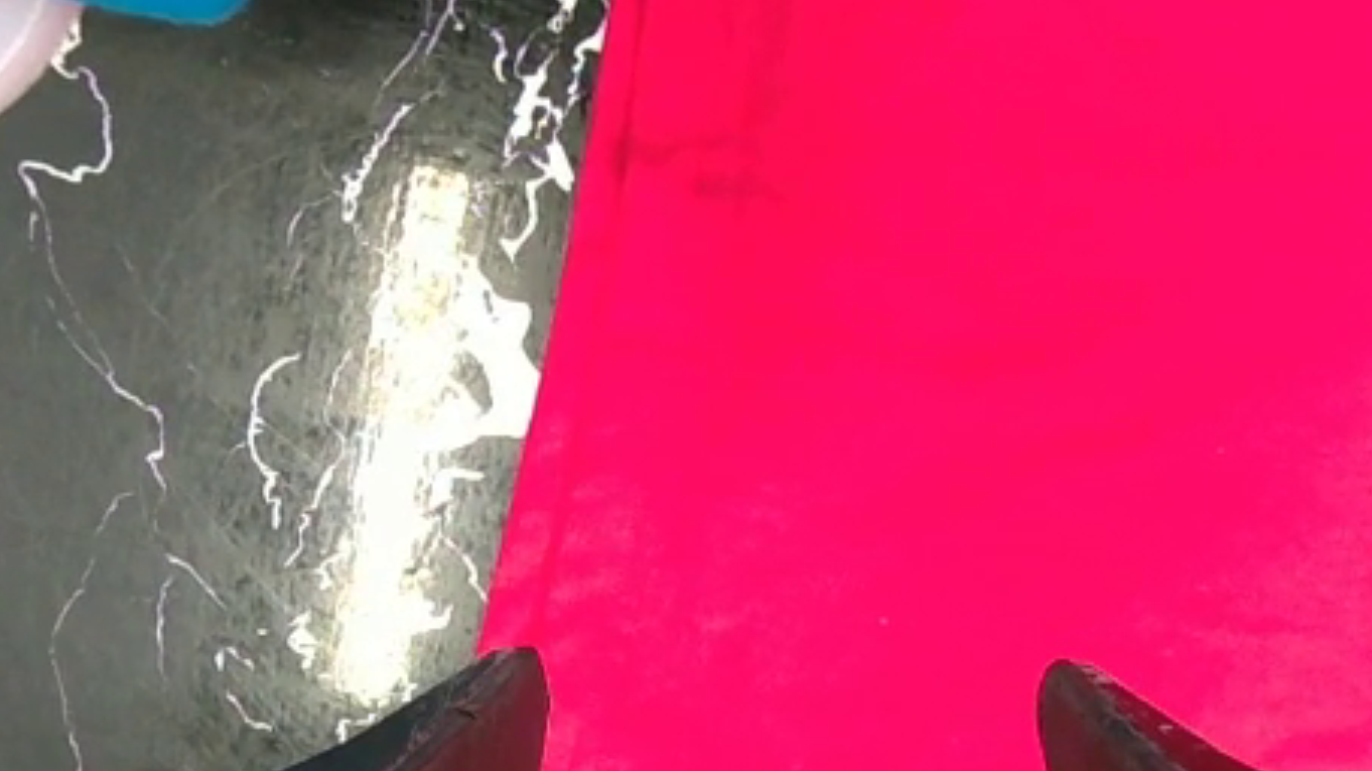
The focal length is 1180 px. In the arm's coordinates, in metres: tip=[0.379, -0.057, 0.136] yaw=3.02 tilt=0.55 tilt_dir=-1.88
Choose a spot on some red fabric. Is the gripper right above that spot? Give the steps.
Red fabric: pixel (1171, 240)
Where the gripper would land: (738, 441)
Gap right in the picture ~ 0.094 m
Gap up in the picture ~ 0.045 m
Picture right, in the arm's axes = (cos(yaw), sin(yaw)) = (cos(3.02), sin(3.02)) = (-0.993, 0.121)
Picture up, in the arm's axes = (-sin(yaw), cos(yaw)) = (-0.121, -0.993)
Move = gap right * picture right + gap up * picture up = 0.094 * (-0.993, 0.121) + 0.045 * (-0.121, -0.993) = (-0.099, -0.033) m
Goal = tip + move = (0.379, -0.057) + (-0.099, -0.033) = (0.280, -0.090) m
Length of the move = sqrt((-0.099)**2 + (-0.033)**2) = 0.104 m
Lined up (within 0.02 m)? 0.104 >= 0.02, so no
